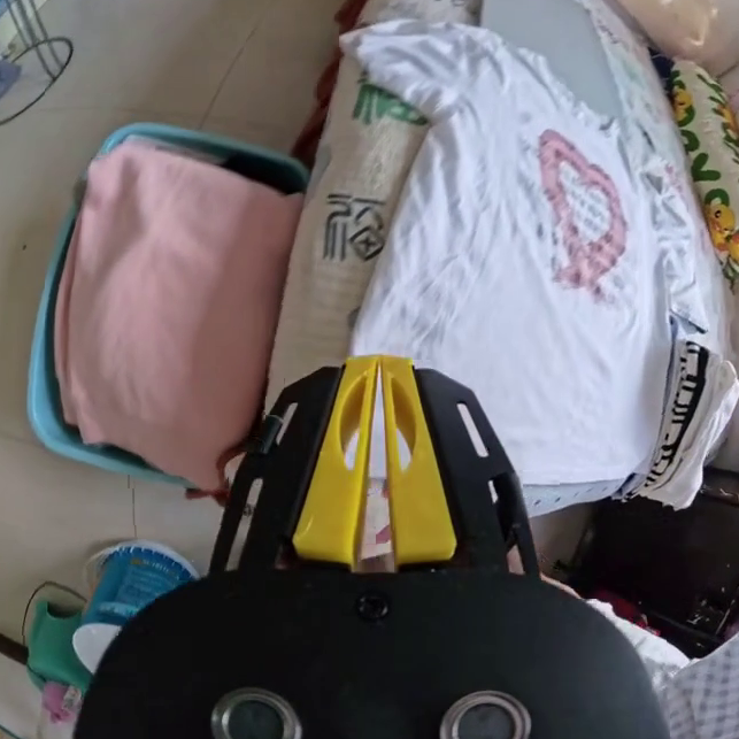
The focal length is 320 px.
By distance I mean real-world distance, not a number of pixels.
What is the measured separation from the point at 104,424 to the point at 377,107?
627 millimetres

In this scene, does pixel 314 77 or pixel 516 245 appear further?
pixel 314 77

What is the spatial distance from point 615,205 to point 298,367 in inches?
26.78

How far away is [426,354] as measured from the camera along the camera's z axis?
35.2cm

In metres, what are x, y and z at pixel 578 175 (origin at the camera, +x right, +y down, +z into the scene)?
(0.380, -0.349, 0.445)

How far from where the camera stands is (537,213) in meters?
0.40

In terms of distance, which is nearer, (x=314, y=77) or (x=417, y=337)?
(x=417, y=337)

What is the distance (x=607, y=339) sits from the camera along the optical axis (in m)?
0.47

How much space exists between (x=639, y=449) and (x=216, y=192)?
89.9cm

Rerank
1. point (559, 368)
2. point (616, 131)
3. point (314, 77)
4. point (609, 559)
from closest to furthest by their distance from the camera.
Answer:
point (559, 368)
point (616, 131)
point (314, 77)
point (609, 559)

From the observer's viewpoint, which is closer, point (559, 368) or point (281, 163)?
point (559, 368)

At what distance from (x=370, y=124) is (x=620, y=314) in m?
0.53

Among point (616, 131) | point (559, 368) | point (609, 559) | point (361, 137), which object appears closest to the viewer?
point (361, 137)

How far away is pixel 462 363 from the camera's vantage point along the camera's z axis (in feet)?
1.20

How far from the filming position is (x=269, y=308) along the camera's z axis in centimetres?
42.1

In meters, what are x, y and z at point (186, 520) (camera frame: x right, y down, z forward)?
(-0.525, 0.436, 0.792)

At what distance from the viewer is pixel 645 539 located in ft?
3.58

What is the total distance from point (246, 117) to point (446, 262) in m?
0.87

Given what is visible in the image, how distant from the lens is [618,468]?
1.637 ft

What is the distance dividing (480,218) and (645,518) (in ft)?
5.62

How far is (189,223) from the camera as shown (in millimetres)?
366

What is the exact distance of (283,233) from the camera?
0.41 metres

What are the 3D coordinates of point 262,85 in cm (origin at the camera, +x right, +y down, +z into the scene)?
(-35.0, -89.0, 74.5)
